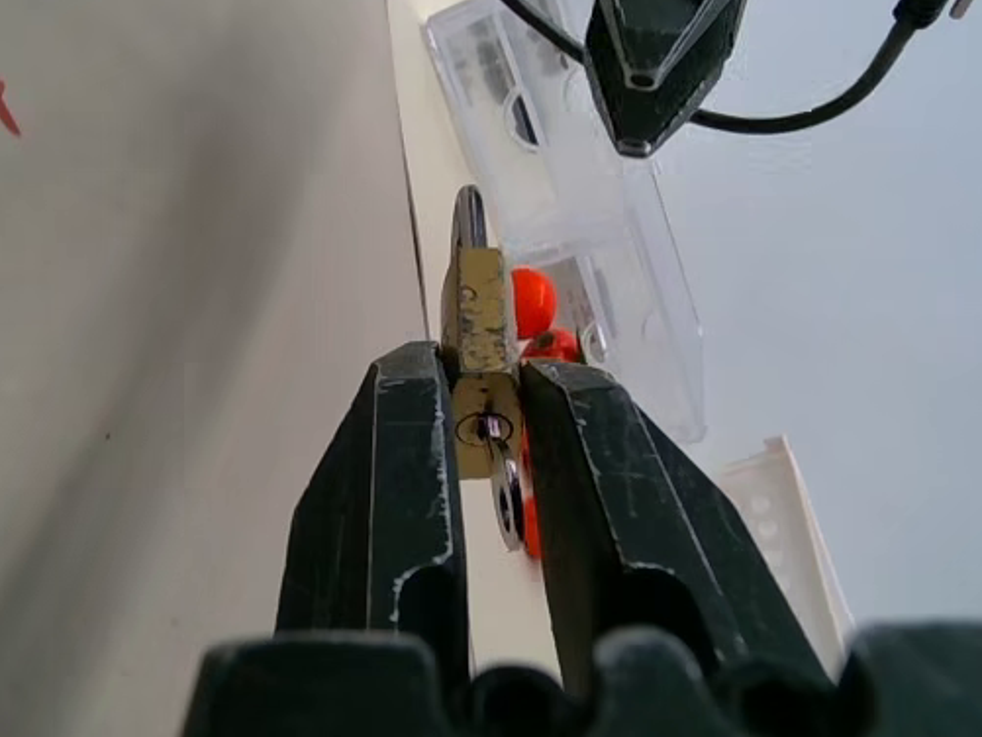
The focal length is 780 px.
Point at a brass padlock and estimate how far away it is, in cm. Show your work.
Pixel: (477, 322)
Endpoints: (442, 334), (515, 330)
Size in the image = √((515 - 442)² + (334 - 330)²) = 73 px
Physical size ≈ 1.0 cm
Distance = focal length · physical size / size in the image = 780 · 1.0 / 73 = 10.7 cm
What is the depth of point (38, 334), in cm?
16.0
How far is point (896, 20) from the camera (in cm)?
19.5
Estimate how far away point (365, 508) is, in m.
0.065
